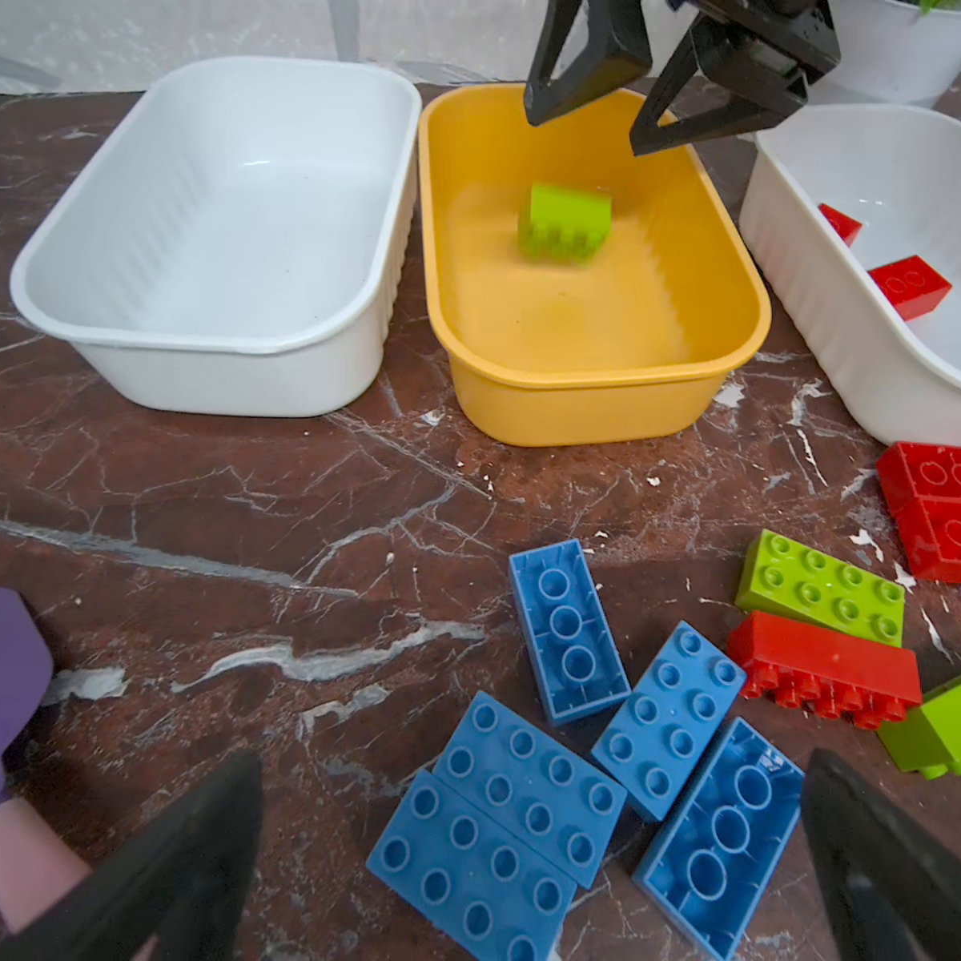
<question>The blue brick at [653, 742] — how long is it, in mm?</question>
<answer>63 mm</answer>
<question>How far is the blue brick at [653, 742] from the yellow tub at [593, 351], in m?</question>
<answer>0.203 m</answer>
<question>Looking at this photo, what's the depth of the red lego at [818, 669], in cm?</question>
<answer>20.8 cm</answer>
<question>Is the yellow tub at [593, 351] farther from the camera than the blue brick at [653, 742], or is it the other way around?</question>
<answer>The yellow tub</answer>
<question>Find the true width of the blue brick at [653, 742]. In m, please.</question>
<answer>0.032 m</answer>
